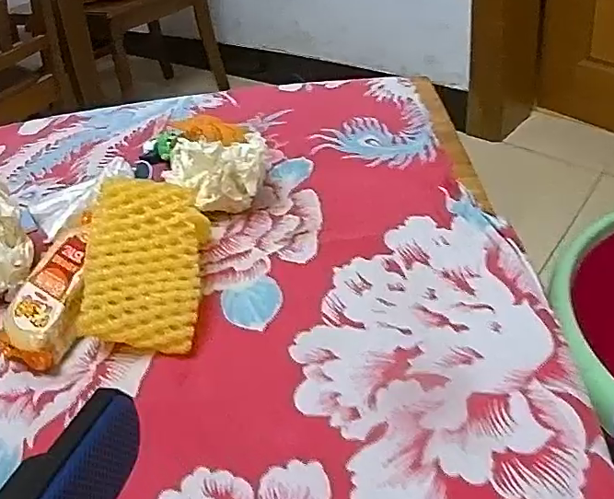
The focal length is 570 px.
<question>farther from camera: the worktop seen at (x=295, y=450) or the spot at pixel (x=237, y=145)? Return JSON.</question>
<answer>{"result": "spot at pixel (x=237, y=145)"}</answer>
<question>In the actual world, the spot at pixel (x=188, y=370) is how far from the worktop seen at (x=295, y=450)? (Unit: centimeters) Return JSON.</question>
<answer>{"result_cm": 6.9}</answer>
<question>Need the farther of the spot at pixel (x=481, y=223) and the spot at pixel (x=549, y=339) from the camera. Return JSON.</question>
<answer>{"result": "spot at pixel (x=481, y=223)"}</answer>
<question>Given the spot at pixel (x=608, y=292) and the spot at pixel (x=591, y=165), return the one closer to the camera. Return JSON.</question>
<answer>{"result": "spot at pixel (x=608, y=292)"}</answer>
<question>camera distance: the spot at pixel (x=188, y=370) less than the spot at pixel (x=309, y=86)? Return JSON.</question>
<answer>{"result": true}</answer>
